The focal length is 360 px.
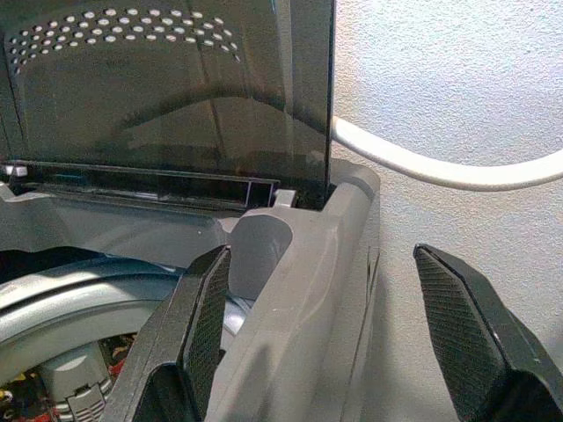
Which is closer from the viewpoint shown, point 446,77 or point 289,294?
point 289,294

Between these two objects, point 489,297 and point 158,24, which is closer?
point 489,297

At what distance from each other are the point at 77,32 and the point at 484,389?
0.40 m

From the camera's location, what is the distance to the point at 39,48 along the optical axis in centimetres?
35.4

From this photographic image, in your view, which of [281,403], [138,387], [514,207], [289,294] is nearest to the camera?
[138,387]

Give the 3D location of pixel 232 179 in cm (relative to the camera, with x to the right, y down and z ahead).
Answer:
(-4.1, -2.2, 29.9)

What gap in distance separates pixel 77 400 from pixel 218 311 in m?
0.55

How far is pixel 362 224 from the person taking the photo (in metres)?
0.24

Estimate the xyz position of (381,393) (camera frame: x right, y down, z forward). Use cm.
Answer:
(16.7, 31.4, 59.0)

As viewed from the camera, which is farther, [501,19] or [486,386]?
[501,19]

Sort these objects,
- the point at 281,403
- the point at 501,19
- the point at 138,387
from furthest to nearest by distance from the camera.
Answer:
1. the point at 501,19
2. the point at 281,403
3. the point at 138,387

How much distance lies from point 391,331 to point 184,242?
359mm

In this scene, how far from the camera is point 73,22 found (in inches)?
12.80

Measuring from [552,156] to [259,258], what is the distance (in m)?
0.21

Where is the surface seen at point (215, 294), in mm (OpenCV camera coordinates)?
(-18, 24, 95)

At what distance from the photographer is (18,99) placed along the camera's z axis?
390 mm

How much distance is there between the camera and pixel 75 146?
39.3 centimetres

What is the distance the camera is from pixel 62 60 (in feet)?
1.14

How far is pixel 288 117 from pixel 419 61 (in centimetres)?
20.5

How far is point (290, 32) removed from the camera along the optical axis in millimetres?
252

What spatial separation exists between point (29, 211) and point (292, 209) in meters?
0.32

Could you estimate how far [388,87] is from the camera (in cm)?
41.0

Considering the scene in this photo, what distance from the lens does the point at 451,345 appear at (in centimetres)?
8.8
